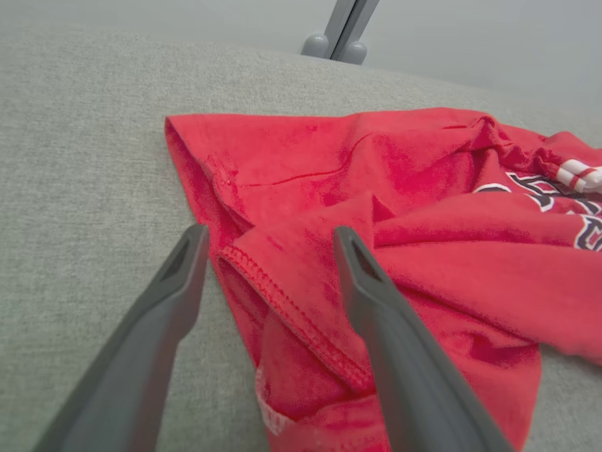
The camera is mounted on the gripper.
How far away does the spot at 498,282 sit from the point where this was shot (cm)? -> 14.5 centimeters
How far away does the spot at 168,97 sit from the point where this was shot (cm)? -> 18.5 centimeters
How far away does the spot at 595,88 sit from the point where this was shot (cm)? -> 70.7 centimeters
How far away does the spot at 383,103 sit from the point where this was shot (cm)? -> 24.7 centimeters
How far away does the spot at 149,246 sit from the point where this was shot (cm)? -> 13.4 centimeters
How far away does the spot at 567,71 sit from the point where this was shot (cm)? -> 66.1 centimeters
